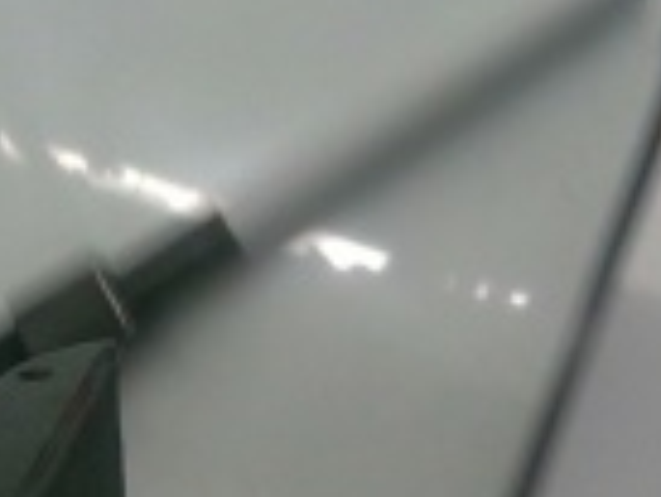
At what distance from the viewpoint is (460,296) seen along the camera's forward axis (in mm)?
165

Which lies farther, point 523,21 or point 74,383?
point 523,21

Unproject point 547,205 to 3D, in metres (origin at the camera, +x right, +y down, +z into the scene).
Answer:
(0.034, -0.006, 0.165)

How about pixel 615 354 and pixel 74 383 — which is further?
pixel 615 354

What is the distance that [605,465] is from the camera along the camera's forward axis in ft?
0.85

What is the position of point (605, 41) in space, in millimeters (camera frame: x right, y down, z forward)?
(43, -32, 169)

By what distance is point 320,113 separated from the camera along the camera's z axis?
0.576 ft

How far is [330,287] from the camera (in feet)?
0.55

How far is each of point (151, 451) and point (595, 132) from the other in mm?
87

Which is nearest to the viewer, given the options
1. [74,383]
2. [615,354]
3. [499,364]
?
[74,383]

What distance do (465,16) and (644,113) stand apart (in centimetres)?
3.2

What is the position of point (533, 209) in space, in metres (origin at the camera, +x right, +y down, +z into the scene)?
(0.031, -0.006, 0.165)

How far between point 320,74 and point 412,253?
34 mm

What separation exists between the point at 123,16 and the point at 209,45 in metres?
0.02

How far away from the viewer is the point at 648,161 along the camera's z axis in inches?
6.49

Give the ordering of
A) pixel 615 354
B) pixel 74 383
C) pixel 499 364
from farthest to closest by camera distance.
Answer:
pixel 615 354, pixel 499 364, pixel 74 383

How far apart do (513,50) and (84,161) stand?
7.4 cm

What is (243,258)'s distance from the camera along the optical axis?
0.567ft

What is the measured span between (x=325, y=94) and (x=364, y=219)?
0.02 meters

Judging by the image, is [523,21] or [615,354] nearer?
[523,21]

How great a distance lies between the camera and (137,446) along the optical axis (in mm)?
170

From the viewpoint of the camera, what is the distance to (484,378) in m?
0.16

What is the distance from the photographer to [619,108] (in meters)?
0.17
